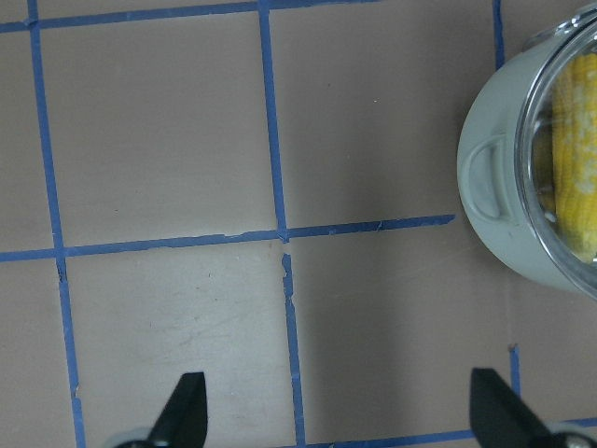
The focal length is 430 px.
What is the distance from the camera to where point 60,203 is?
45.8 centimetres

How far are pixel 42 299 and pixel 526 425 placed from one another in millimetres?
489

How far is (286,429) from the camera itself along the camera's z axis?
0.473 meters

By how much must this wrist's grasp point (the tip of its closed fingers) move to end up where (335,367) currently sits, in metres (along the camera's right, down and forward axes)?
(0.024, 0.098, 0.309)

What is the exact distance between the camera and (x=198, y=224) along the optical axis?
46.0 centimetres

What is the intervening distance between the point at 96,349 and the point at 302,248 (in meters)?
0.249

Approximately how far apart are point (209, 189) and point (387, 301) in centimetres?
22.6

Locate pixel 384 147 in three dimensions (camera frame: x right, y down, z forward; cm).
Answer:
(8.7, -8.1, 45.7)

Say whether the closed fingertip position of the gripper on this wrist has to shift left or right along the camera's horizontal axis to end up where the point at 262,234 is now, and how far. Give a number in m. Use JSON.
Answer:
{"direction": "left", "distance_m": 0.055}

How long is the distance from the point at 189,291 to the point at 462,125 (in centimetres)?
34.0

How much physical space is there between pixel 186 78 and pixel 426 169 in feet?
0.888

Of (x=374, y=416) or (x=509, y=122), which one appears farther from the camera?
(x=374, y=416)

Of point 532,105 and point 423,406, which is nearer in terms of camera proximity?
point 532,105

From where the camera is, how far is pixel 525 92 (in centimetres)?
32.4

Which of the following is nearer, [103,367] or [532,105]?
[532,105]

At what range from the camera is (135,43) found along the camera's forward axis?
449 mm

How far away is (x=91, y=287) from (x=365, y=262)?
0.295m

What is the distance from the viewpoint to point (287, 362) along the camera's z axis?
0.469 metres

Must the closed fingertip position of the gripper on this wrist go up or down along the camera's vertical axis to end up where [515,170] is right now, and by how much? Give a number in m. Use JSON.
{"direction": "up", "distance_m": 0.099}

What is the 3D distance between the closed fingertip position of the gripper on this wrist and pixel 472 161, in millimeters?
242

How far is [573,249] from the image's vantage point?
0.387 m

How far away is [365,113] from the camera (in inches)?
17.90

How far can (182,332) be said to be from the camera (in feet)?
1.529

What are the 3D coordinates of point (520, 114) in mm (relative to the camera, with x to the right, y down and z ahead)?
(164, -82, 324)

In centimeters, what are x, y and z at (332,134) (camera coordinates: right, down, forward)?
(3.2, -9.3, 45.6)
